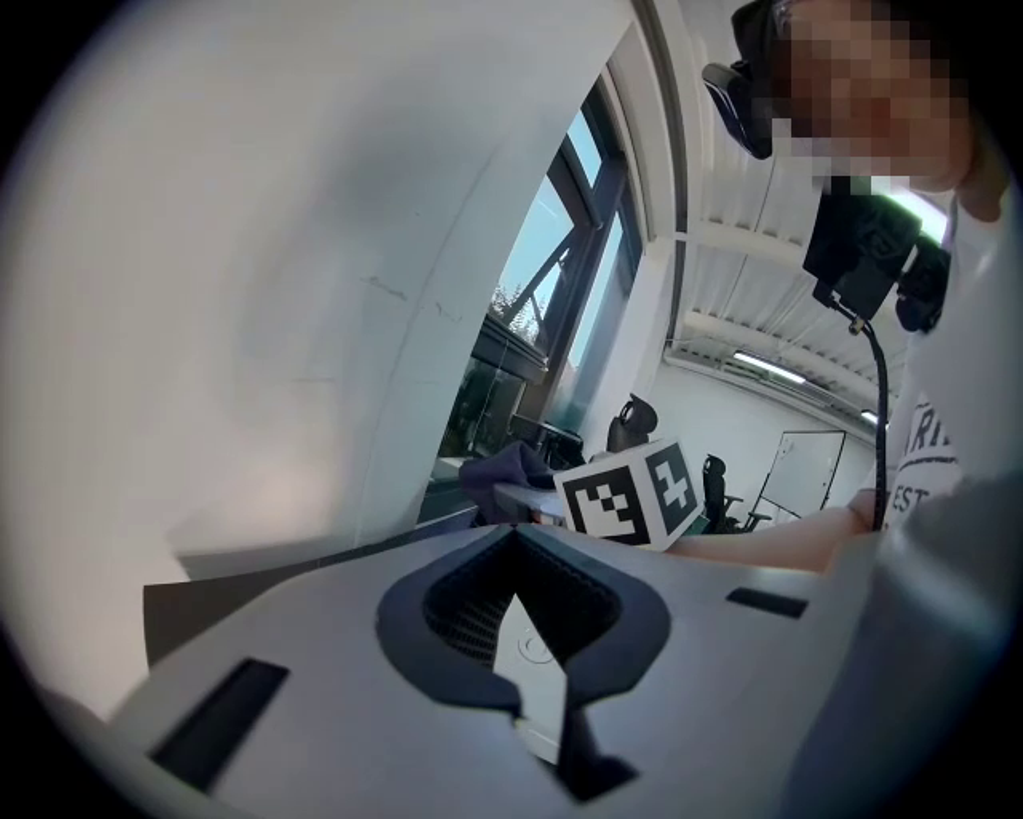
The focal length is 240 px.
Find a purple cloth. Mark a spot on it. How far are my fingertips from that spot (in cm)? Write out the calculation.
Where the fingertips would meet: pixel (527, 518), depth ≈ 11.0 cm
Purple cloth: pixel (517, 464), depth ≈ 28.4 cm
Ahead = object depth - fingertip depth = 28.4 - 11.0 = 17.4 cm
Right of the fingertips ≈ -0.1 cm
Down from the fingertips ≈ 1.5 cm
Total distance = √(ahead² + right² + down²) = √(17.4² + (-0.1)² + 1.5²) = 17.5 cm
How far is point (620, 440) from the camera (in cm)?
106.3
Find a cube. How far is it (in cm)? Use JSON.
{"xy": [633, 496], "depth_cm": 13.6}
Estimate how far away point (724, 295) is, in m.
2.185
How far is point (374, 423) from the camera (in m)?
0.233
